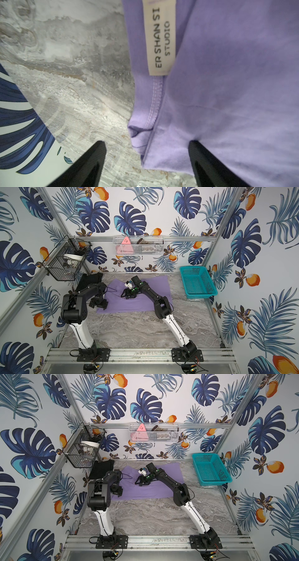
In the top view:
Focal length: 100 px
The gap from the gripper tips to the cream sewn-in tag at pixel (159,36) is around 8.6 centimeters.
